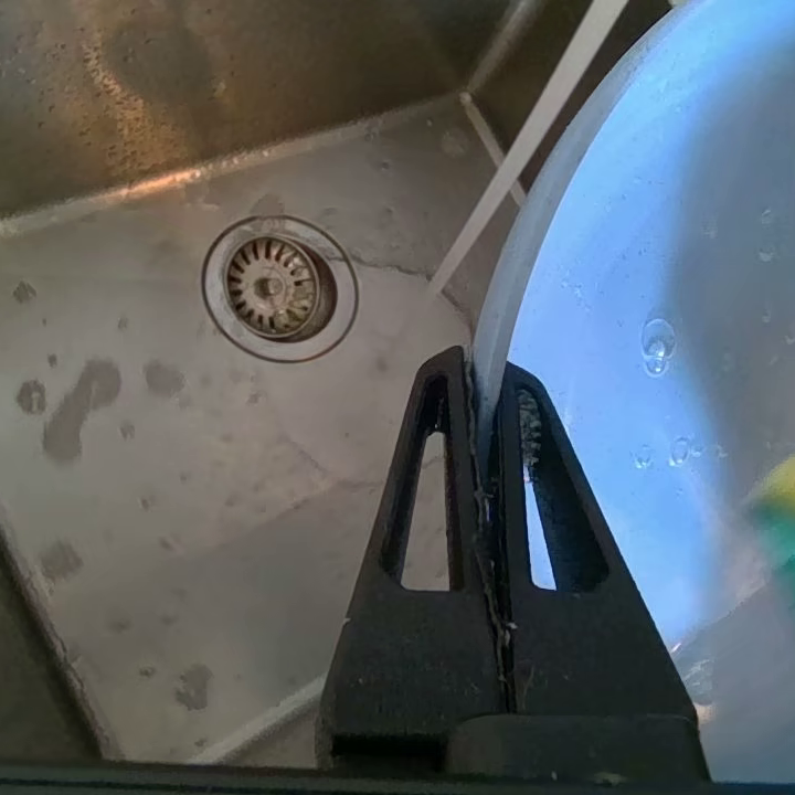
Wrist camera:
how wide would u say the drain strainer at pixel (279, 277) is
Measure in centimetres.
11.5 centimetres

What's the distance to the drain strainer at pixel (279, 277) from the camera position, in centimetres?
54.2 centimetres

